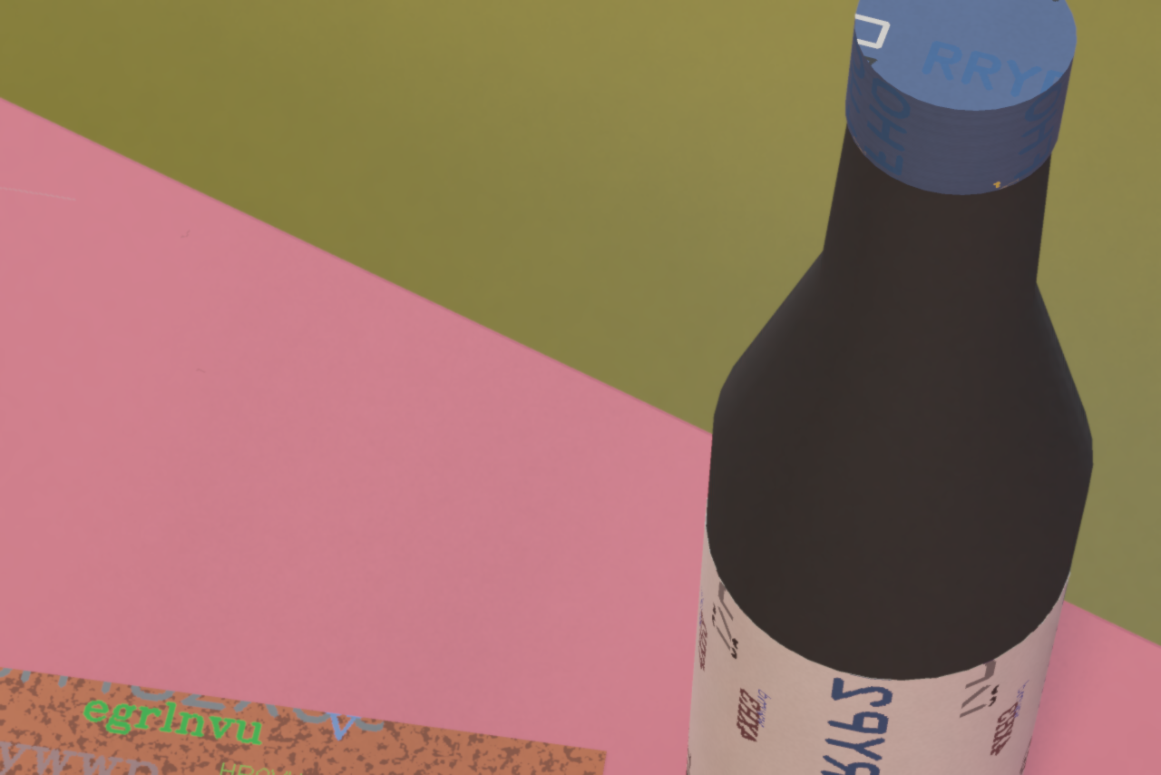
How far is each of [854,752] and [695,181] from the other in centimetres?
104.7

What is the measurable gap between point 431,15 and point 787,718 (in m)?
1.129

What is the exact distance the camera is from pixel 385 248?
1.546 meters

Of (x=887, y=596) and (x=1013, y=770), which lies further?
(x=1013, y=770)

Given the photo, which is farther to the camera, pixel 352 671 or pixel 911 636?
pixel 352 671

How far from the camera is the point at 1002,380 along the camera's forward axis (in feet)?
1.595

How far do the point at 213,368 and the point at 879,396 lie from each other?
249 mm

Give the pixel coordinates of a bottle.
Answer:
(902,430)

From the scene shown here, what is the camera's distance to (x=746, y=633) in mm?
532

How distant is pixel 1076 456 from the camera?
1.672 ft

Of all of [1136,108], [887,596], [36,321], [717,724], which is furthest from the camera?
[1136,108]

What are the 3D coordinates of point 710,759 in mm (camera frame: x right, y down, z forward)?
(23, 64, 573)

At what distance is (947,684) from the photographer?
0.524 metres

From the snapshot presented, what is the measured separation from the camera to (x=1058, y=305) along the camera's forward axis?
1.531 meters

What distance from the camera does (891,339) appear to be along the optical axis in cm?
47.8

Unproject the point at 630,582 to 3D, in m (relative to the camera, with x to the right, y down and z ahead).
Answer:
(0.010, 0.039, 0.671)

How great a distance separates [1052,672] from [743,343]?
2.817ft

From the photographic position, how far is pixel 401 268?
153.9 centimetres
